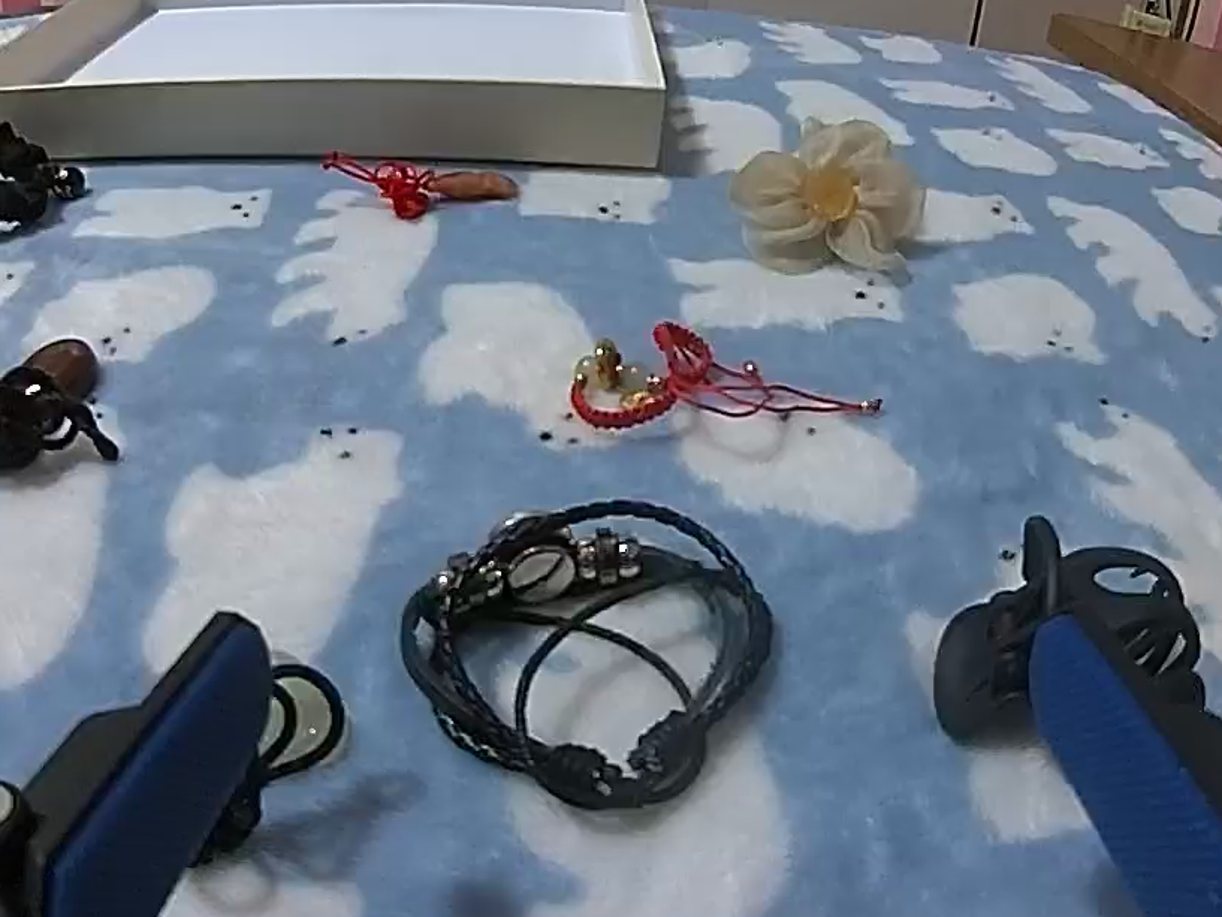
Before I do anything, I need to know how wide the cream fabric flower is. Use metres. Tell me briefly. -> Just about 0.069 m.
